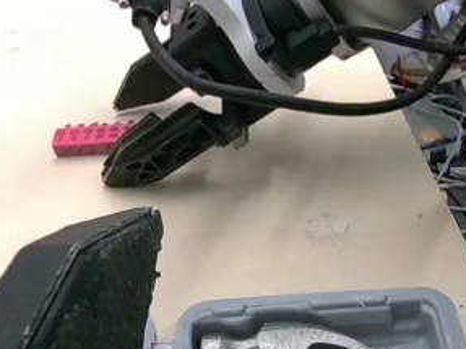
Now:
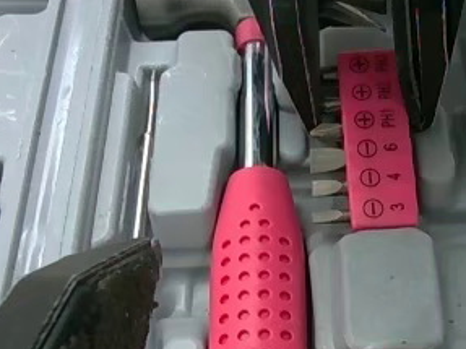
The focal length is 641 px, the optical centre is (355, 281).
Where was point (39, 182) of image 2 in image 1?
out of view
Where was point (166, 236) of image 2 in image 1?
out of view
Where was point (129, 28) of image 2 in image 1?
out of view
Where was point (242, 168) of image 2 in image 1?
out of view
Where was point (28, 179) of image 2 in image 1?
out of view
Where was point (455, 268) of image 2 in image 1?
out of view
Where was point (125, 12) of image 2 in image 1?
out of view
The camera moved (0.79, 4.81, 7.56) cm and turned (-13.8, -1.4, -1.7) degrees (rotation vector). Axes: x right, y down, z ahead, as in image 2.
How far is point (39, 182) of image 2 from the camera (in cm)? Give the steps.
In image 1: out of view, so can't triangulate
Depth ~ 15.1 cm
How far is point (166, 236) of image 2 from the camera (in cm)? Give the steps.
In image 1: out of view, so can't triangulate
Depth ~ 15.6 cm
